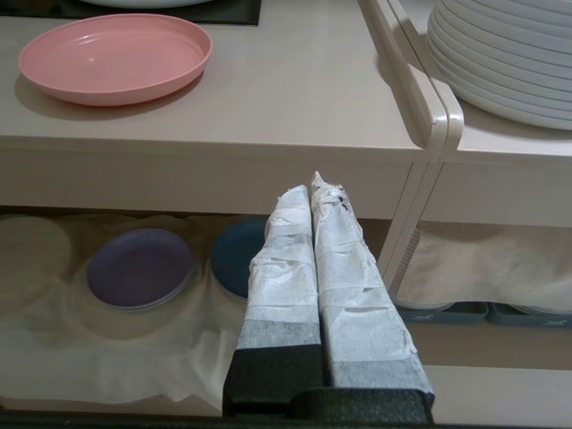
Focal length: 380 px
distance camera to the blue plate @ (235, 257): 75.0 cm
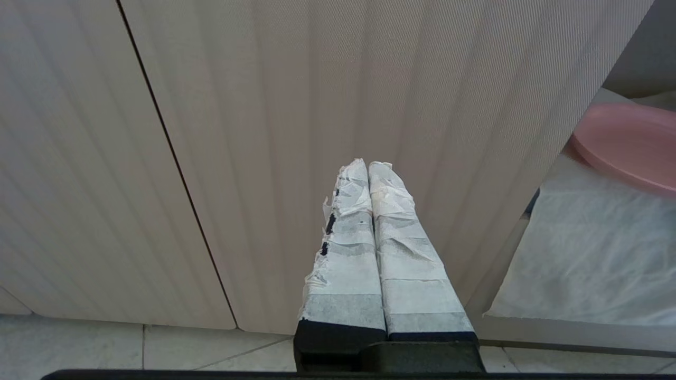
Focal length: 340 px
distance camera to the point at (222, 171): 39.5 cm
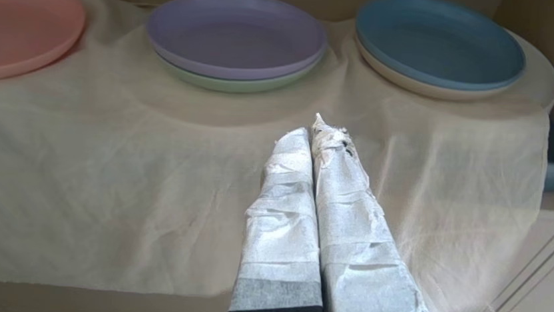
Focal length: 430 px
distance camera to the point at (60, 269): 54.3 cm
